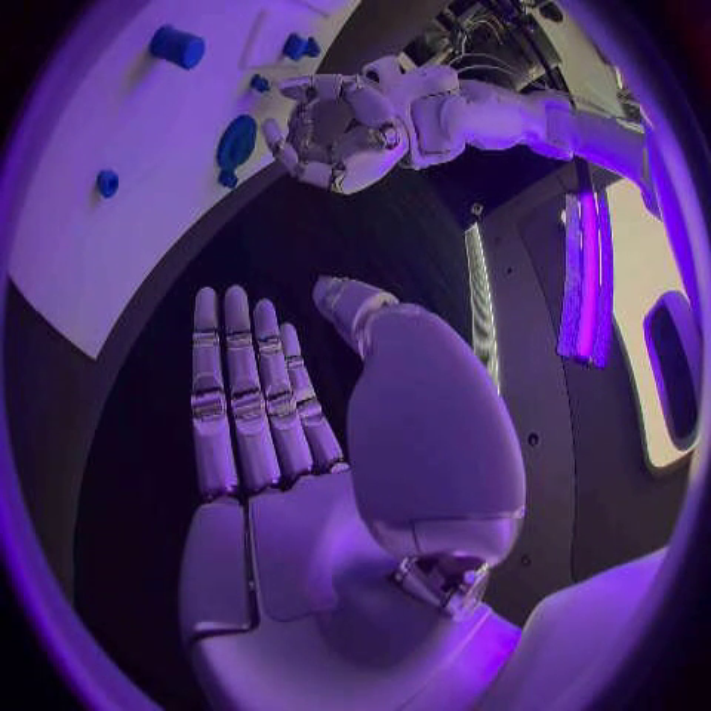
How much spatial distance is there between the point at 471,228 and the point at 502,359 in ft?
5.423

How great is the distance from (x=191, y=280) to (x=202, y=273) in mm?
21

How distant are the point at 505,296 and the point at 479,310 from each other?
0.332 metres

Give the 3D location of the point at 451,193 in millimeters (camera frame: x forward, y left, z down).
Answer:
(2098, -1307, -1687)

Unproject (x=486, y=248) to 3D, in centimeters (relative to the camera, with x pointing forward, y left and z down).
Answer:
(203.0, -169.7, -106.8)

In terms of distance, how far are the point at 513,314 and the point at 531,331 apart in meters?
0.249

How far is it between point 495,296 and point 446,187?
1295 millimetres

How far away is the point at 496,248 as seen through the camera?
1.892 metres

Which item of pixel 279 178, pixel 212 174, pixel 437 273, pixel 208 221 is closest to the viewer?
pixel 212 174

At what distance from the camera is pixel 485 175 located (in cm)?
178.7

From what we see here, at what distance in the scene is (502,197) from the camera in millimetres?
1863

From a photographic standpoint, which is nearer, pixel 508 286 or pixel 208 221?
pixel 208 221

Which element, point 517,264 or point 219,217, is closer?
point 219,217

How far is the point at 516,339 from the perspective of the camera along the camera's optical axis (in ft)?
4.903

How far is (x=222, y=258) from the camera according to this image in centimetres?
29.4

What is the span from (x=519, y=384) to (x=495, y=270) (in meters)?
1.116

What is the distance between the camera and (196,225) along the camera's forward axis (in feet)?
0.669

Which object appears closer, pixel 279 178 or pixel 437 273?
pixel 279 178

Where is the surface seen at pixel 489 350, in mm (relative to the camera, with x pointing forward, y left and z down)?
(1724, -1390, -35)

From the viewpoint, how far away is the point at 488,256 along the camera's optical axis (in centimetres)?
198.7

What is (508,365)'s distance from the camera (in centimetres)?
150.7

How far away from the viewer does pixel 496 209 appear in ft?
6.452

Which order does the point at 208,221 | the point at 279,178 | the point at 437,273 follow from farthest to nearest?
the point at 437,273
the point at 279,178
the point at 208,221
